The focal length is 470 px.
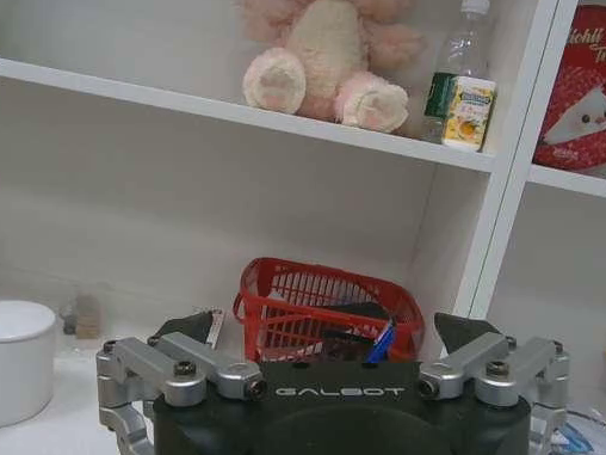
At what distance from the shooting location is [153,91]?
488mm

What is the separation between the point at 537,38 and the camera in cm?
46.1

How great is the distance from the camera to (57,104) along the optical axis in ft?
2.403

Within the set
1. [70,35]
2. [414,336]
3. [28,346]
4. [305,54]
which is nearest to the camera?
[28,346]

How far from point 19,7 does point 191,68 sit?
0.282 meters

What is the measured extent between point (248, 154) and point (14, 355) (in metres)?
0.421

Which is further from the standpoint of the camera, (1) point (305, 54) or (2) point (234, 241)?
(2) point (234, 241)

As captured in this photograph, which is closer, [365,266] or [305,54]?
[305,54]

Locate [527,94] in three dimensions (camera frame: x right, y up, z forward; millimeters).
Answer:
(231, 136, 473)

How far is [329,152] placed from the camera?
73.0cm

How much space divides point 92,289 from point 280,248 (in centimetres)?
31.7

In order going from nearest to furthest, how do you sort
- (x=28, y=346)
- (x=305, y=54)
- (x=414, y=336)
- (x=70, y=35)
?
(x=28, y=346) → (x=305, y=54) → (x=414, y=336) → (x=70, y=35)

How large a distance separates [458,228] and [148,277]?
511 millimetres

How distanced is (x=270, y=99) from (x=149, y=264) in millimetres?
406

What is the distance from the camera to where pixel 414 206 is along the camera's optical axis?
745mm

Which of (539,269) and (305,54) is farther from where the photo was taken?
(539,269)

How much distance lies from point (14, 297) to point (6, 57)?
37.6cm

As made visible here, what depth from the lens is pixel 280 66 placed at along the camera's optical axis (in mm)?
496

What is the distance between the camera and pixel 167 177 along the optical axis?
751mm

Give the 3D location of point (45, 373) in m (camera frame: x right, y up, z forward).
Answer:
(-0.267, -0.151, 0.484)

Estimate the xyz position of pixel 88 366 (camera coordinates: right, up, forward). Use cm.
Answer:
(-26.6, -17.2, 58.0)

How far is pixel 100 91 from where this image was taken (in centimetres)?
49.0

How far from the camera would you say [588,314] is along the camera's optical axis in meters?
0.774
